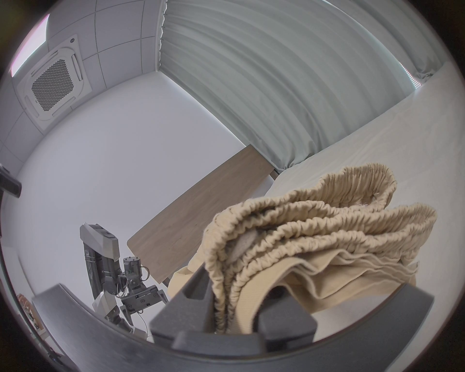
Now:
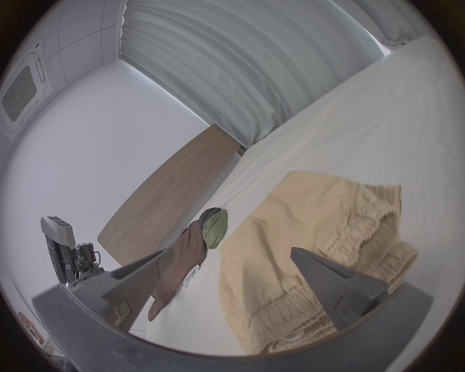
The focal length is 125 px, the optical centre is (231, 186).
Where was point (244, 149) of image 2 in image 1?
[277, 172]
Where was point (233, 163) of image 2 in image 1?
[266, 186]
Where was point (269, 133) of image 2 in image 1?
[305, 159]
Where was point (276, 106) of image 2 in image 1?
[314, 134]
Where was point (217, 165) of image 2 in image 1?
[251, 186]
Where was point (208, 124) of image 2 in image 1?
[244, 144]
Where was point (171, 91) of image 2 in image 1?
[210, 109]
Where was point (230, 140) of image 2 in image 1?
[264, 161]
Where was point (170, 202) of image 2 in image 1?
[205, 217]
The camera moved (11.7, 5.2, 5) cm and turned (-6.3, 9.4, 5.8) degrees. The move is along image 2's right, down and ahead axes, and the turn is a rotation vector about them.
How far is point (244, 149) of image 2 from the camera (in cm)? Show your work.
Match in image 1: (277, 172)
Lens distortion: small
Without the rotation = (277, 172) rotated by (6.3, -9.4, -5.8) degrees = (253, 155)
Parallax in x = 253 − 244 = 9 px, too small to triangulate
Depth ≈ 132.8 cm
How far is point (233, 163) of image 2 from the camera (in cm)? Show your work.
Match in image 1: (266, 186)
Lens distortion: small
Without the rotation = (266, 186) rotated by (6.3, -9.4, -5.8) degrees = (244, 170)
Parallax in x = 244 − 233 = 11 px
Pixels from centre = 244 − 231 = 13 px
Depth = (focal length × move right − pixels from centre × move ahead) ÷ parallax = (125 × 11.7 − 13 × 5) ÷ 11 = (1462.5 − 65) ÷ 11 = 1397.5 ÷ 11 = 127.0 cm
